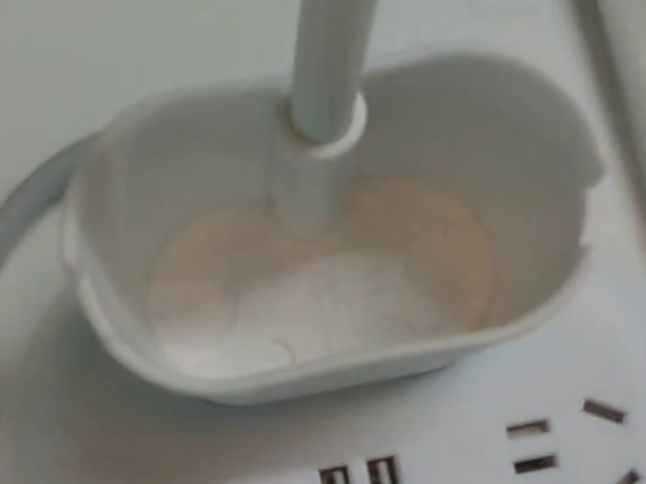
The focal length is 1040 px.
In this picture, how far from the camera is the surface at 334,15?
Answer: Measured from the camera, the surface at 334,15 is 4.8 inches away.
In this picture, how far from the camera is the surface at 525,460?
Answer: Measured from the camera, the surface at 525,460 is 7.3 inches away.
In this picture, how far from the camera is the surface at 253,275?
Answer: Measured from the camera, the surface at 253,275 is 7.4 inches away.
In this picture, how far from the camera is the surface at 5,439?
Answer: Measured from the camera, the surface at 5,439 is 7.2 inches away.
In this picture, how far from the camera is the surface at 496,280?
Answer: Measured from the camera, the surface at 496,280 is 7.2 inches away.
